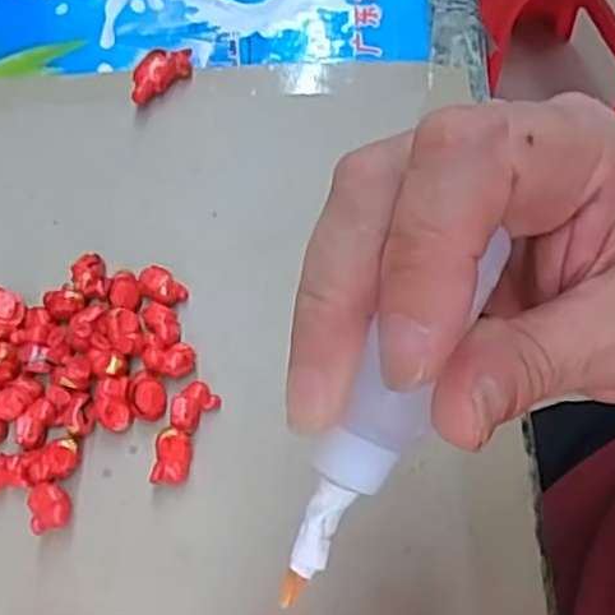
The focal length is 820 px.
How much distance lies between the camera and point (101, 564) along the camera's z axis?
295 millimetres

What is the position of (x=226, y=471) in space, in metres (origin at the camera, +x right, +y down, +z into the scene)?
(-0.031, 0.063, 0.312)

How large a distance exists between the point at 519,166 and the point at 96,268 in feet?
0.764

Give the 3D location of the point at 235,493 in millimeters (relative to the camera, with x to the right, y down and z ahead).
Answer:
(-27, 71, 308)

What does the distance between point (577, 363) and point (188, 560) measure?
7.13 inches

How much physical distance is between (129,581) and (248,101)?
0.757 ft

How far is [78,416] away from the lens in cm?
31.1

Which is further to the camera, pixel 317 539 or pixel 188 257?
pixel 188 257

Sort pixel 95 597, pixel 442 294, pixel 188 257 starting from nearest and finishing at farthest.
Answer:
pixel 442 294
pixel 95 597
pixel 188 257

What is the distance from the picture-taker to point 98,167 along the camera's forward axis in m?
0.384

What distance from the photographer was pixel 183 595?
0.292 m

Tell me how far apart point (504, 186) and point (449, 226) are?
0.013m

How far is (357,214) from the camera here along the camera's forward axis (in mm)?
161

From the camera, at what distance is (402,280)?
0.150 metres

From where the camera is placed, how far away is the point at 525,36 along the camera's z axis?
53.94 inches

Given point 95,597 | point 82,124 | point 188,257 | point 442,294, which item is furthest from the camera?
point 82,124

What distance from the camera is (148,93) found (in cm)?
39.7

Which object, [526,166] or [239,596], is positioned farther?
[239,596]

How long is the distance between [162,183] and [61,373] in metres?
0.108

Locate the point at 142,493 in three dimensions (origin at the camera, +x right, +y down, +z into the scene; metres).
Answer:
(-0.063, 0.071, 0.309)

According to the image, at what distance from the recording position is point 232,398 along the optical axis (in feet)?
1.056

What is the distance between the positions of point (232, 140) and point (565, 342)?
0.821 feet

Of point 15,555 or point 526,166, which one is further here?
point 15,555
